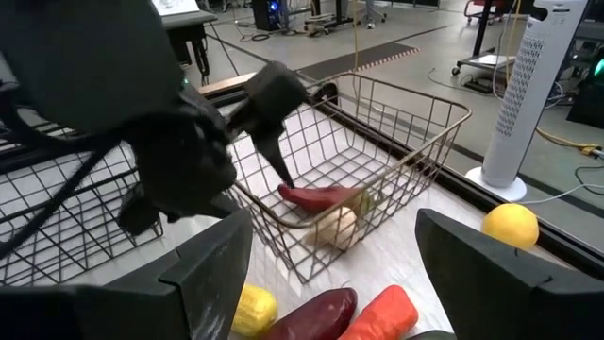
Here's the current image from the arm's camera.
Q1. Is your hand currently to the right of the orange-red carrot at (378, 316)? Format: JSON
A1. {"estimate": false}

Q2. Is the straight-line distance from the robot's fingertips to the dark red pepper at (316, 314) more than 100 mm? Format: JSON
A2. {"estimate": true}

